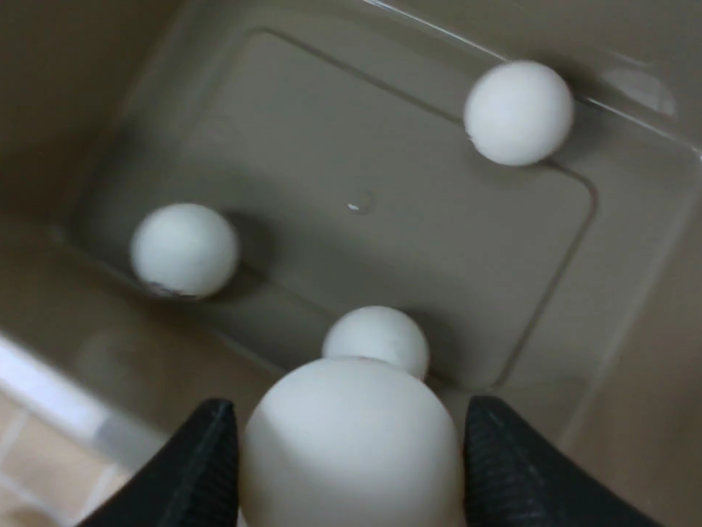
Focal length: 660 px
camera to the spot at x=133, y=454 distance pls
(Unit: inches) 6.9 inches
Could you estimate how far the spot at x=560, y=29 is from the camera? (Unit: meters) 0.268 meters
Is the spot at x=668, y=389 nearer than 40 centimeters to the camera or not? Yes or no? Yes
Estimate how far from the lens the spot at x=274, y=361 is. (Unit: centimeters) 26.5 centimeters
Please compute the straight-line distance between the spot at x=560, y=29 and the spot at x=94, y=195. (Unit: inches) 8.0 inches
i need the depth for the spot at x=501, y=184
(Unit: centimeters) 27.1 centimeters
